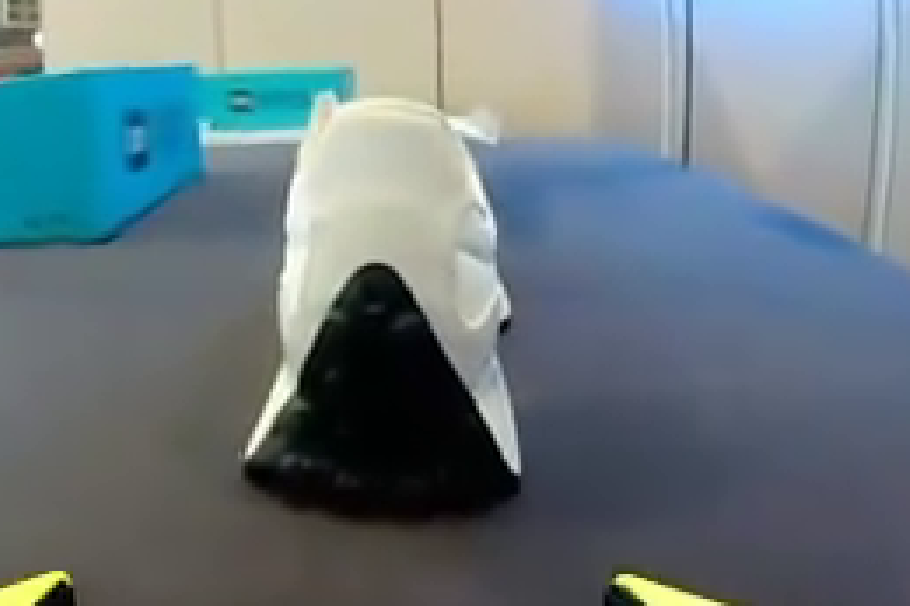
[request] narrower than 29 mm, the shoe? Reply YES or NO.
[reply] NO
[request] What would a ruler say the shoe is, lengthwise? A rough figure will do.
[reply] 123 mm
